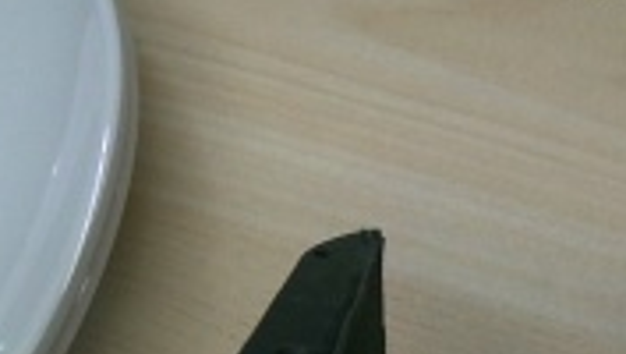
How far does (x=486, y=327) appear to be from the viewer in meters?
0.124

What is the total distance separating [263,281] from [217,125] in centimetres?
3.9

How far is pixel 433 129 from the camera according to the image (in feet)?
0.490

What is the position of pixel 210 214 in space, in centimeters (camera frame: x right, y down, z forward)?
(-1.8, 0.7, 15.3)

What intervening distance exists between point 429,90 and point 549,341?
2.31 inches

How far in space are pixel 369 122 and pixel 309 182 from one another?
0.68 inches

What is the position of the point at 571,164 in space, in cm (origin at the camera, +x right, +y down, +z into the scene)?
(4.7, -0.3, 13.6)

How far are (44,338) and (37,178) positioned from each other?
41 millimetres

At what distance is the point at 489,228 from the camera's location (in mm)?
134

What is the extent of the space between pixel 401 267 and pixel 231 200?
3.7 cm

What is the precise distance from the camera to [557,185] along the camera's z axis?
13.5cm

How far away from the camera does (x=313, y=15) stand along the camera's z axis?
0.175 m

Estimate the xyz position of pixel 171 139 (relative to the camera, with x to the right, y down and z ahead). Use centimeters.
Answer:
(-2.7, -0.7, 16.6)

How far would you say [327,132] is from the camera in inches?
6.14

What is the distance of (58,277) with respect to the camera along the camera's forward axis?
5.07 inches

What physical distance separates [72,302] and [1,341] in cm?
1.2

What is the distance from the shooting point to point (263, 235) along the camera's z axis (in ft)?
0.482

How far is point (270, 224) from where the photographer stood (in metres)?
0.148
